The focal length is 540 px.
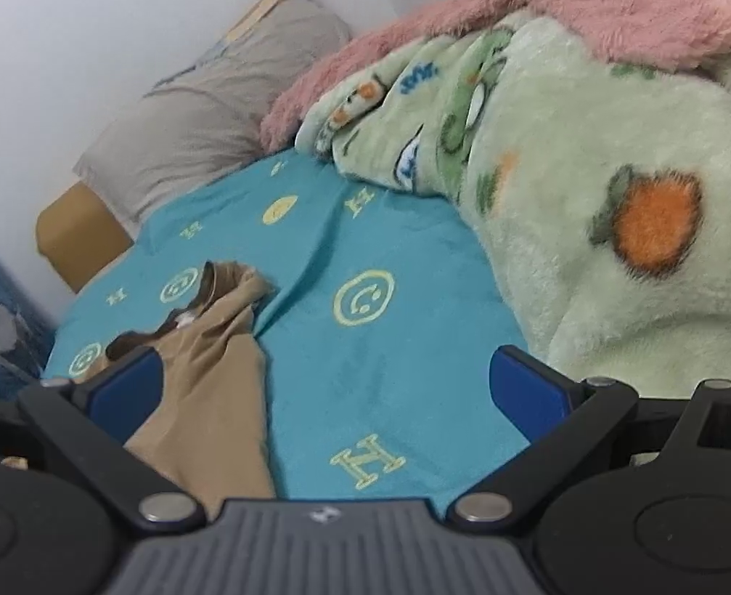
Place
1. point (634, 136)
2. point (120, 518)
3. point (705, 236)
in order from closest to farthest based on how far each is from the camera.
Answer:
1. point (120, 518)
2. point (705, 236)
3. point (634, 136)

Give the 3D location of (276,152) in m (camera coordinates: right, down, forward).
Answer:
(-0.178, -0.288, 1.046)

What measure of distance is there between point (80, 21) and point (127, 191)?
47.3 cm

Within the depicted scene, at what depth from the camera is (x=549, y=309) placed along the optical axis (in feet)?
0.901

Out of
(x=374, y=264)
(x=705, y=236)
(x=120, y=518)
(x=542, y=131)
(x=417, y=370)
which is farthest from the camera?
(x=374, y=264)

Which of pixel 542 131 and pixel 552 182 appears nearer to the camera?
pixel 552 182

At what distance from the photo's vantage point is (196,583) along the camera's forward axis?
0.047m

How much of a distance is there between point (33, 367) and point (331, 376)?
97.7cm

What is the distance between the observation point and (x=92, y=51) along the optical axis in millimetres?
1097

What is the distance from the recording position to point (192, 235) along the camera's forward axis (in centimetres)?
93.8

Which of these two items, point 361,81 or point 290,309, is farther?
point 361,81

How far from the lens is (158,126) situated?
105.4cm

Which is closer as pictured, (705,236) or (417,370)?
(705,236)

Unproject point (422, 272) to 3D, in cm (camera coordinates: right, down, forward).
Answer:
(5.6, -2.4, 53.1)

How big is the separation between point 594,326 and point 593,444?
17.5cm

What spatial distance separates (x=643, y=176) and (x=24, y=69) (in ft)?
4.531

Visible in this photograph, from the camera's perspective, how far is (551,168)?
0.927ft

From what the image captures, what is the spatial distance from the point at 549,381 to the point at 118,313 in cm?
87.3

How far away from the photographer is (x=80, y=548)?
48 millimetres

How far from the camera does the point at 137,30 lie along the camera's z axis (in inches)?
43.64

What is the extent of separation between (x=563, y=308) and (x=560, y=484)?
20.9 centimetres

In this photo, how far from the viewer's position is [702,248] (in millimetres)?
185

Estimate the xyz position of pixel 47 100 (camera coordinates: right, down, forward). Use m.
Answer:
(-0.794, -0.472, 1.113)
